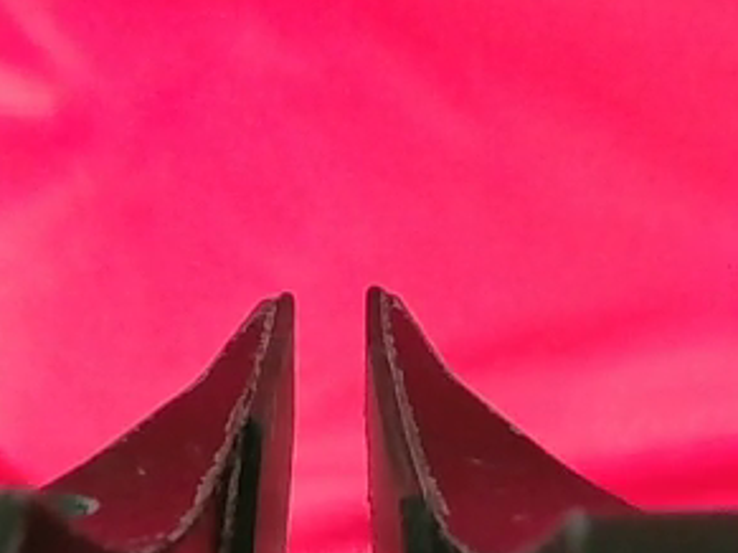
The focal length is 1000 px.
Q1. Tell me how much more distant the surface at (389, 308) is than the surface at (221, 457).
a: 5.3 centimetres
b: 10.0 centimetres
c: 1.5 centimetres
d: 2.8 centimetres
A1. a

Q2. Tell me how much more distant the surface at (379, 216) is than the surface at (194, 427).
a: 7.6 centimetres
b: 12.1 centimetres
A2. b

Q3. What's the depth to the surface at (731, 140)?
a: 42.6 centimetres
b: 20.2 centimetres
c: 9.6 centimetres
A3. b

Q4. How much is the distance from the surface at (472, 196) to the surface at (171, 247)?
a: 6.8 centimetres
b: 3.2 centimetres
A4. a

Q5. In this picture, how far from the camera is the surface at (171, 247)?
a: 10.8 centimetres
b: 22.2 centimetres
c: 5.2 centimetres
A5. b

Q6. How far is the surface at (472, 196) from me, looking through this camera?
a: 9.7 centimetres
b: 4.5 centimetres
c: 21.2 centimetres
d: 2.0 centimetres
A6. c

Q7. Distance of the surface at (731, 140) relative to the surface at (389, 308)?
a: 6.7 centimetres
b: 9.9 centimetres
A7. b

